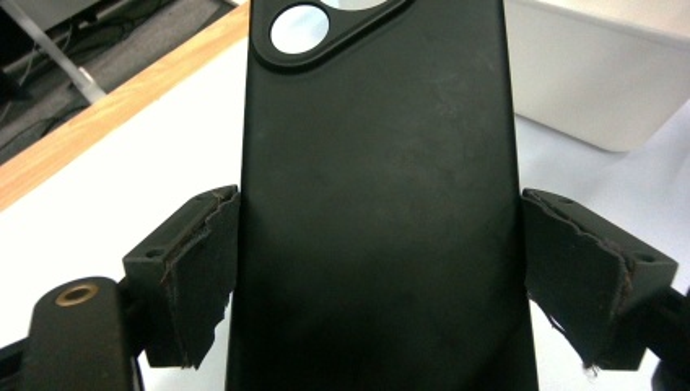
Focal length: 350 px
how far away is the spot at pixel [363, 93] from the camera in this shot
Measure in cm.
About 9.6 cm.
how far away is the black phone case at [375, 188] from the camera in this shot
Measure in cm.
About 9.4 cm.
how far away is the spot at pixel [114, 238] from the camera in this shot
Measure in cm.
About 27.6 cm.
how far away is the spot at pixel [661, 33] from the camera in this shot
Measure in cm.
About 17.5 cm.
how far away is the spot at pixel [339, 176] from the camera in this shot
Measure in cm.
About 9.5 cm.
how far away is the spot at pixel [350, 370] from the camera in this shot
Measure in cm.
About 8.8 cm.
